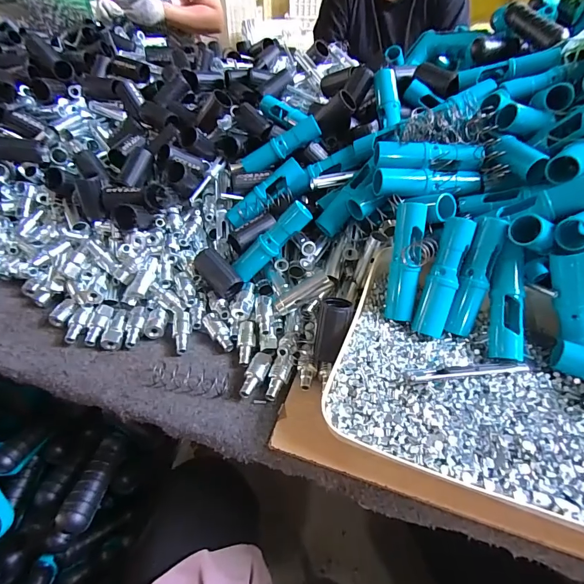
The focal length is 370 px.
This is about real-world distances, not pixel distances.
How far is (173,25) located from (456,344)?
1.57 m

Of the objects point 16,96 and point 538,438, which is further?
point 16,96

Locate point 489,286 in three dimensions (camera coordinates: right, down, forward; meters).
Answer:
(0.196, -0.006, 0.373)

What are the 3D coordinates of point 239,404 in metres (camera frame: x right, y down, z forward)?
(-0.054, 0.116, 0.384)

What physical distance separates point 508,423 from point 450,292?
126 mm

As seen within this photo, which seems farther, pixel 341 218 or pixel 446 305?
pixel 341 218

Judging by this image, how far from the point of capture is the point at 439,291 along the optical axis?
370mm

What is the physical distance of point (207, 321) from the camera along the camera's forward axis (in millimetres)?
448

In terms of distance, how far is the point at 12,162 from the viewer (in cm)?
58.4

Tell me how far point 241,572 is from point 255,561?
2.6 centimetres

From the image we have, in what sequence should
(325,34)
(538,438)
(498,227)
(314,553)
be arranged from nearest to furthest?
(538,438)
(498,227)
(314,553)
(325,34)

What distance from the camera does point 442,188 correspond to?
0.41 m

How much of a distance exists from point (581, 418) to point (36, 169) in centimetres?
77.5

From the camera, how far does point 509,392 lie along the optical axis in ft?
1.11

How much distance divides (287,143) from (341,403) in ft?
1.21

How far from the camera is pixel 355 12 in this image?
1.19 m

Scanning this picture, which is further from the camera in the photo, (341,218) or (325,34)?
(325,34)

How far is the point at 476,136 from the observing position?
16.70 inches

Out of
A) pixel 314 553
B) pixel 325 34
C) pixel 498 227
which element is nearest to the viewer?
pixel 498 227

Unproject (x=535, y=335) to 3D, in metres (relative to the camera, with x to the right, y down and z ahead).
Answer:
(0.268, 0.047, 0.412)

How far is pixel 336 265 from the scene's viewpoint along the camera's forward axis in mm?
468

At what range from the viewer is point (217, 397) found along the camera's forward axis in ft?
1.28

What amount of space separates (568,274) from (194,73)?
0.67 m
